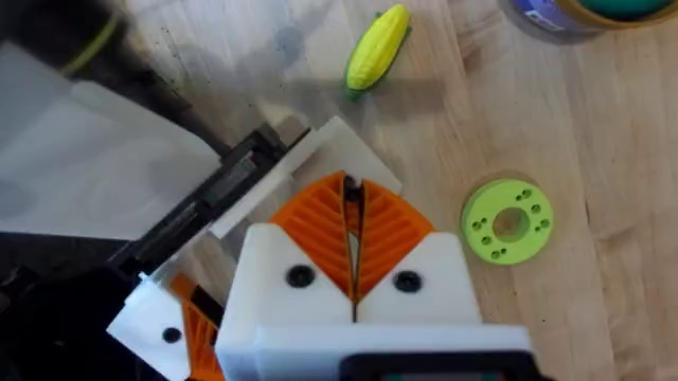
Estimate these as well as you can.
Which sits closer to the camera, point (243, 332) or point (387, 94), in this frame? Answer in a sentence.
That's point (243, 332).

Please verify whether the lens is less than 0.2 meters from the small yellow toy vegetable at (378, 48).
nope

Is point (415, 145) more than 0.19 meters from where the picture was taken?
yep

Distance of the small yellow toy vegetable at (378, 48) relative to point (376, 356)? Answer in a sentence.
It comes to 0.286 meters.

